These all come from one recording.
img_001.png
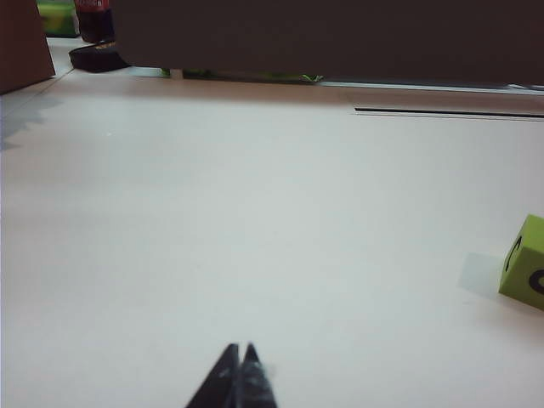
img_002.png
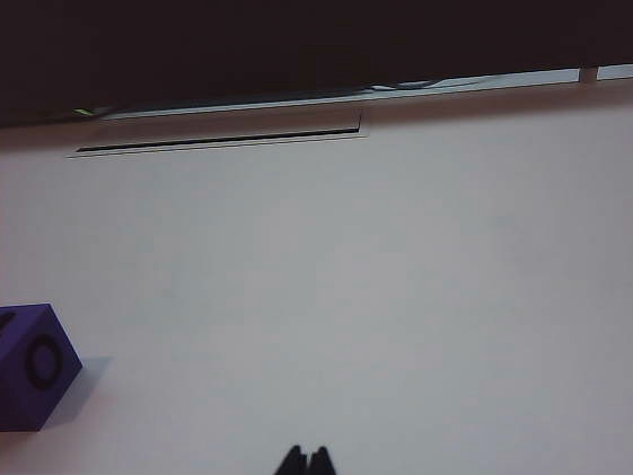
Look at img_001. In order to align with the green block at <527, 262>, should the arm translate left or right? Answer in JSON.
{"answer": "right"}
